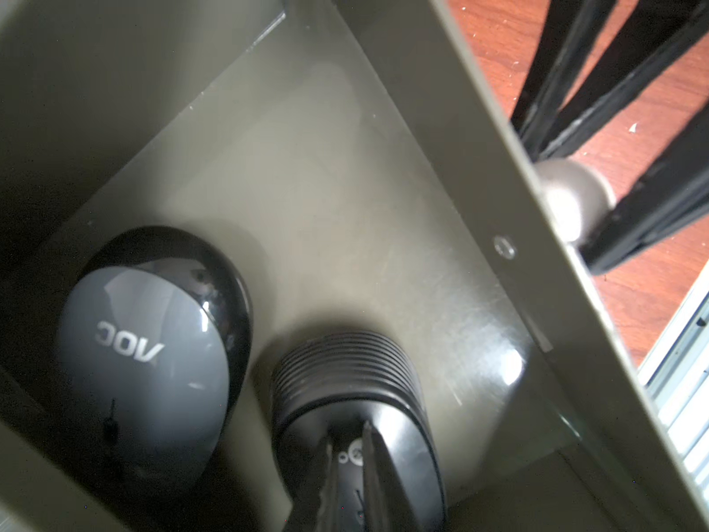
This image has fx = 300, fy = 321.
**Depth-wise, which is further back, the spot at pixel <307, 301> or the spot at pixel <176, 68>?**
The spot at pixel <307, 301> is further.

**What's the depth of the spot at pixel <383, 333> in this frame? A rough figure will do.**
It's 5 inches away.

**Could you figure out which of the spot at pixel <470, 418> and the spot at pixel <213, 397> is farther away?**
The spot at pixel <470, 418> is farther.

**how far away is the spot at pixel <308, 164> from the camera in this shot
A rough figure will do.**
The camera is 4 inches from the spot at pixel <308, 164>.

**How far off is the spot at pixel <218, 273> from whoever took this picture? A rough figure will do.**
Roughly 4 inches from the viewpoint.

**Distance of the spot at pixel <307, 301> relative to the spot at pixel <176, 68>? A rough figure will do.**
About 3 inches apart.

